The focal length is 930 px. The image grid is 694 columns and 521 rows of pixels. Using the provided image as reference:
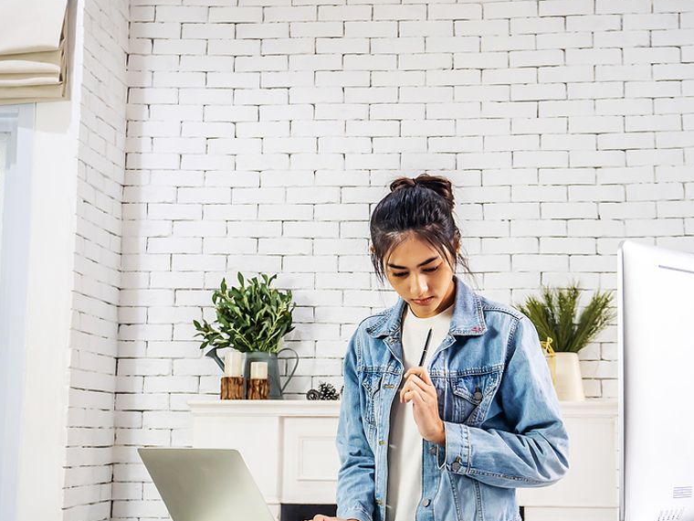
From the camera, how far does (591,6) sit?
12.7 ft

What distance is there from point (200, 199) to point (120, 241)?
373mm

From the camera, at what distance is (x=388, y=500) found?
198 cm

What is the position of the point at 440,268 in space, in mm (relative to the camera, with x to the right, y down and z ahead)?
(206, 17, 2046)

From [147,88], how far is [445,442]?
268cm

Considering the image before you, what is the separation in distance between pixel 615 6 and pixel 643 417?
9.46 ft

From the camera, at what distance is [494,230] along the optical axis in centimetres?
379

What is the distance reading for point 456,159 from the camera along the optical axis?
385 centimetres

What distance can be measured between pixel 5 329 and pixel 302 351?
3.71 feet

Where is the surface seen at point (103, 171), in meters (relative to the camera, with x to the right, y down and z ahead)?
(-0.97, -0.36, 3.77)

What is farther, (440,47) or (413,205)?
(440,47)

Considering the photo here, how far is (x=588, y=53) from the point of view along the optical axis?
3.84 meters

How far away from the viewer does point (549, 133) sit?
3816mm

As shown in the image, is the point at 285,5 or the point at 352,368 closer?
the point at 352,368

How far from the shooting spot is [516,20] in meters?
3.89

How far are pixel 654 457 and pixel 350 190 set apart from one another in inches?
103

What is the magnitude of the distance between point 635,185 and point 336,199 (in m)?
1.22

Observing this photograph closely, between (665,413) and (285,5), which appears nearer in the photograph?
(665,413)

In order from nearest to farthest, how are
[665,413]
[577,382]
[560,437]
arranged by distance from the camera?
[665,413]
[560,437]
[577,382]

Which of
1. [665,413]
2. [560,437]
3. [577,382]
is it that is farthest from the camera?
[577,382]

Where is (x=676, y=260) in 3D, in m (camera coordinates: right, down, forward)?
(0.51, 0.00, 1.43)

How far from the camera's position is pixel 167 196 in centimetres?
396

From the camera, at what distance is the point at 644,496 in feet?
4.50
